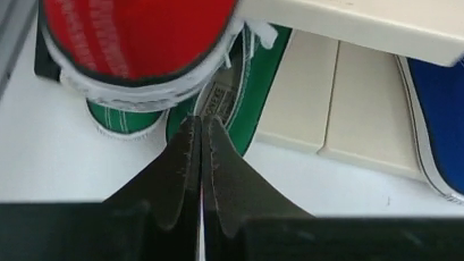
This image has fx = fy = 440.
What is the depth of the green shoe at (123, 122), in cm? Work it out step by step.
True size ≈ 4.8 cm
Edge pixels: (93, 118), (156, 127)
Apparent size = √((156 - 93)² + (127 - 118)²) = 64 px
Distance from the camera = focal length · true size / apparent size = 440 · 4.8 / 64 = 33.0 cm
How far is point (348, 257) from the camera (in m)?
0.032
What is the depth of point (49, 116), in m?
0.394
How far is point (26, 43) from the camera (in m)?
0.421
